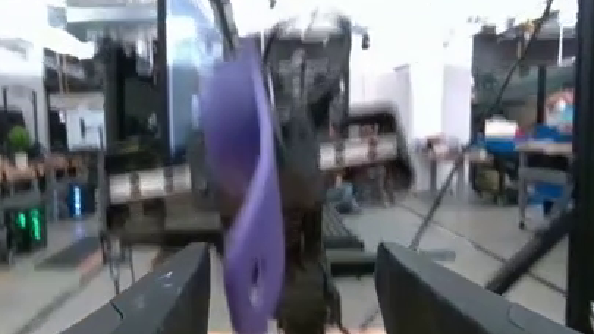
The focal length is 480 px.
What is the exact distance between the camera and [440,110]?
551.1 centimetres

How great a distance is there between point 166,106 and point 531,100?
516.6 centimetres

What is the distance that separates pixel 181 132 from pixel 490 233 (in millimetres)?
4473

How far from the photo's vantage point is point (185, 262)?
9.1 centimetres

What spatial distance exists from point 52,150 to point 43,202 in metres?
0.763

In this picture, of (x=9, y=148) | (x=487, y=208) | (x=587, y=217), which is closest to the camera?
(x=587, y=217)

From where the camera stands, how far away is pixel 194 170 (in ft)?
0.882

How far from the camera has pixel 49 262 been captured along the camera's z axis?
13.067 ft

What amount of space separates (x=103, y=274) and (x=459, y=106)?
414.2cm

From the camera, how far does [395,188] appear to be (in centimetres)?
30.5

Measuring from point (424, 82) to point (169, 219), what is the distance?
17.895ft

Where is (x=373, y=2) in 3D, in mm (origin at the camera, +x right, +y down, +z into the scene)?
(759, -1672, 5008)

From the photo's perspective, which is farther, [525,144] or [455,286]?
[525,144]

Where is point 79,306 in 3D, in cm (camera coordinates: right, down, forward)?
(-145.5, 93.9, 300.8)

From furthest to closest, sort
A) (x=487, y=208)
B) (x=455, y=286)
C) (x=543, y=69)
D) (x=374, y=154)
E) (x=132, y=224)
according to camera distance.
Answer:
(x=487, y=208) > (x=543, y=69) > (x=374, y=154) > (x=132, y=224) > (x=455, y=286)

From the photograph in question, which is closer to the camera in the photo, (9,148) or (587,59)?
(587,59)

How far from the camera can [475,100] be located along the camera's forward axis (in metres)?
5.544

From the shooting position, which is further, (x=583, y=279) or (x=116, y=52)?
(x=116, y=52)

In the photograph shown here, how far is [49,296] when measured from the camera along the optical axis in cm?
317.2

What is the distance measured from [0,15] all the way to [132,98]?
15.547 ft

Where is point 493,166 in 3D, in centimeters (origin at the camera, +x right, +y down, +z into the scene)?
(215.5, 0.0, 550.2)

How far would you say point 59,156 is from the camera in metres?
5.087

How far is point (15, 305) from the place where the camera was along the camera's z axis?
3005mm
